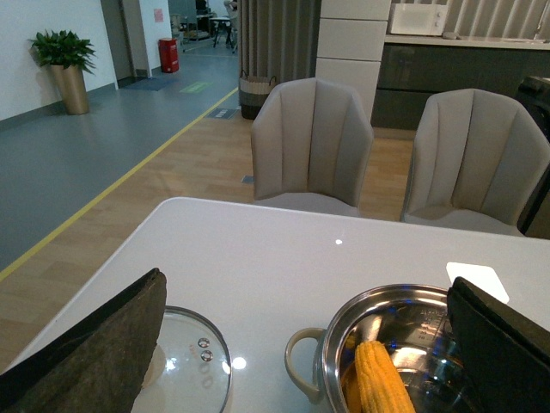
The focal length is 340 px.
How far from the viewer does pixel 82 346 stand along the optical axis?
0.067m

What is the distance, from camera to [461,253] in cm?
71.6

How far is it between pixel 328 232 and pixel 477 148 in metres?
0.900

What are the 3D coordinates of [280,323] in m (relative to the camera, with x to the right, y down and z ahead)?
(0.010, 0.177, 0.548)

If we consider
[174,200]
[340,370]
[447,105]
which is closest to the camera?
[340,370]

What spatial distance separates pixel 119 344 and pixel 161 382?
42.9 cm

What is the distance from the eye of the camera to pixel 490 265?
68.6cm

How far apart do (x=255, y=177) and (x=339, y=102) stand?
1.492 ft

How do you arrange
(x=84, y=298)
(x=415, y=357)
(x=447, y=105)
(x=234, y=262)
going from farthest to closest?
(x=447, y=105) > (x=234, y=262) > (x=84, y=298) > (x=415, y=357)

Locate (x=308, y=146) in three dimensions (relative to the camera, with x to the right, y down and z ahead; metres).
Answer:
(0.143, -0.278, 1.461)

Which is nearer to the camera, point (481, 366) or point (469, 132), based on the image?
point (481, 366)

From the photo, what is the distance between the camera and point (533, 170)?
1.210 m

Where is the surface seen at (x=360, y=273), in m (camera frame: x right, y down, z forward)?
(0.165, 0.116, 0.657)

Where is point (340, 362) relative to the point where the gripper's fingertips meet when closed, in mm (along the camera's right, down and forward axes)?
(61, 137, 259)

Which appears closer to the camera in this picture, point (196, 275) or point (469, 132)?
point (196, 275)

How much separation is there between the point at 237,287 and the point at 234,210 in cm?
26.4

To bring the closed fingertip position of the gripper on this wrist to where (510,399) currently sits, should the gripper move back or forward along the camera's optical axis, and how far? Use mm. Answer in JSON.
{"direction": "back", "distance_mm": 25}

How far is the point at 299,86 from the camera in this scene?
138.2 centimetres

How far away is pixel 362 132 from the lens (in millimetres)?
1293

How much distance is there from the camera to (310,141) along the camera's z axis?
4.754 feet

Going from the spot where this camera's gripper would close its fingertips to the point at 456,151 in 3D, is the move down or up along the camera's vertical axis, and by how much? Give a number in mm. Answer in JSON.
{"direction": "up", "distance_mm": 258}

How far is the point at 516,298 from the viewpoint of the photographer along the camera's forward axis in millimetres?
609

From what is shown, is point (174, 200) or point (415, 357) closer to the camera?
point (415, 357)

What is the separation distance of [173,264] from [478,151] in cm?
122.0

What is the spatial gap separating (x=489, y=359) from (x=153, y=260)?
662 millimetres

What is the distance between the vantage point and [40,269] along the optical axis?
5.932 feet

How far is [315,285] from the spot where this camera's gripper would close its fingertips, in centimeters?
54.0
